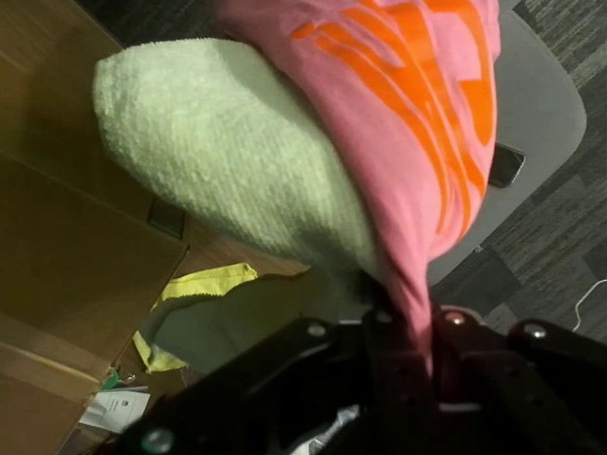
How far away from the viewer does the spot at pixel column 388, row 388 sit? Give it in centimeters. 9.2 cm
Does the spot at pixel column 602, row 112 fall at a range of less than 400 cm from the camera? True or false? True
closer one? the spot at pixel column 284, row 337 / the spot at pixel column 51, row 339 The spot at pixel column 284, row 337
